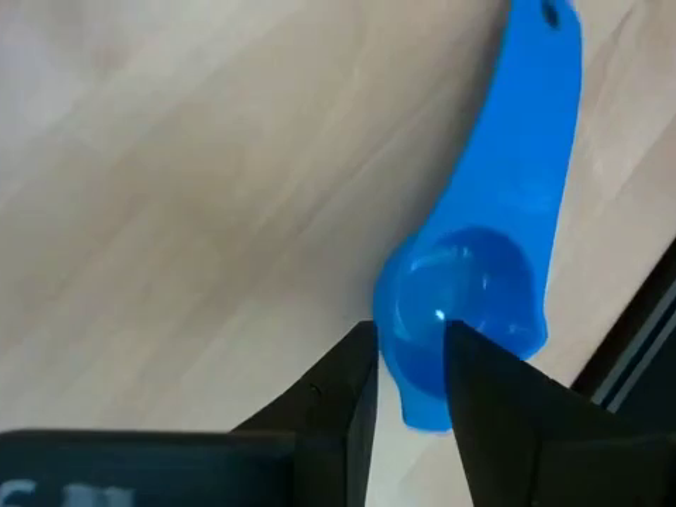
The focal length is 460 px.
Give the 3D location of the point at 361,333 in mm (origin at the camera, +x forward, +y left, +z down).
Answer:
(97, -5, 17)

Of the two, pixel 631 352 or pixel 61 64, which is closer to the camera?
pixel 61 64

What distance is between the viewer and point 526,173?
0.12m

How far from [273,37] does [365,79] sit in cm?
2.6

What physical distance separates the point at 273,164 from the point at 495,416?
0.259ft

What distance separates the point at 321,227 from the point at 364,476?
0.221 ft

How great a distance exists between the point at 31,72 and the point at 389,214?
0.09m

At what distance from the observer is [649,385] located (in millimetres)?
198

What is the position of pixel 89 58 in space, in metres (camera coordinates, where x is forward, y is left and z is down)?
(0.098, 0.052, -0.041)

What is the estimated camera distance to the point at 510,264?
0.421 feet

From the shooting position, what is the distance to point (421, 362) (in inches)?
4.86

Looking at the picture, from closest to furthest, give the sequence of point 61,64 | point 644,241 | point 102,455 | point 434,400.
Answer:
point 102,455 < point 61,64 < point 434,400 < point 644,241

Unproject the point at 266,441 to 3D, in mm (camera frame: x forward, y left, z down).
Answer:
(35, 5, 15)

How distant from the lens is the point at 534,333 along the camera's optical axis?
0.13 meters

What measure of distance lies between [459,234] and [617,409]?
0.14 m

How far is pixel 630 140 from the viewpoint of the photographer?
0.16 m

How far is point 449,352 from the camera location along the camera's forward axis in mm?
94

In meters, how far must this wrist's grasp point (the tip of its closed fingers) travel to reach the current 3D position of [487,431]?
0.04

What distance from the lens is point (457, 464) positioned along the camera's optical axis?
169mm

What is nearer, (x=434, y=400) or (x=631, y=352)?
(x=434, y=400)

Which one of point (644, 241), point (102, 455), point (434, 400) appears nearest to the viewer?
point (102, 455)

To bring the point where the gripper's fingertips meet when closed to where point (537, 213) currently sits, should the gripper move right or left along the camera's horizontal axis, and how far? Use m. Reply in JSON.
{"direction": "right", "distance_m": 0.039}

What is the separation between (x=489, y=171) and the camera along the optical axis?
11.9 centimetres

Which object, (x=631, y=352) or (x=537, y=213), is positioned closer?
(x=537, y=213)

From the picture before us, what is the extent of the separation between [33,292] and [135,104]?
0.156ft

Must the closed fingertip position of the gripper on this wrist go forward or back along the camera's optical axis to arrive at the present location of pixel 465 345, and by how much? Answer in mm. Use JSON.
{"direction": "back", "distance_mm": 20}

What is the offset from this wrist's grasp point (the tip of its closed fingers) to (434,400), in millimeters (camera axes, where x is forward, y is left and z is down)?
(12, -9, 19)
